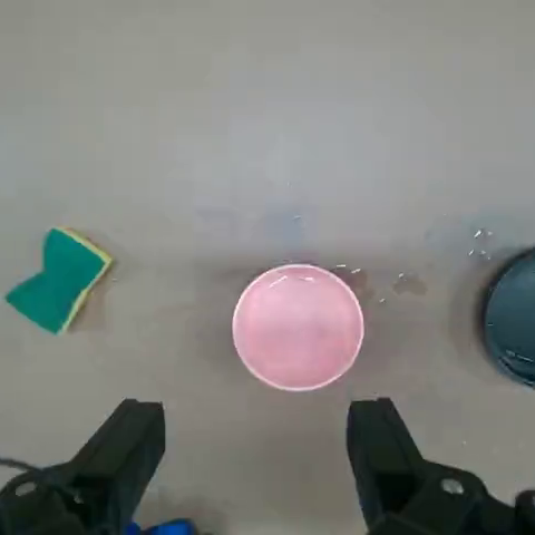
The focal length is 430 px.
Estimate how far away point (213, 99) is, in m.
0.461
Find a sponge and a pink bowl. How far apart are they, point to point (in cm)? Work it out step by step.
Sponge: pixel (58, 280), depth ≈ 48.2 cm
Pink bowl: pixel (297, 326), depth ≈ 48.6 cm
Difference across the image ≈ 27.3 cm
Depth difference = 48.6 - 48.2 = 0.4 cm
Total distance = √(difference across the image² + depth difference²) = √(27.3² + 0.4²) = 27.3 cm
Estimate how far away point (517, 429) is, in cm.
51.3
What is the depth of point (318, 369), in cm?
47.4
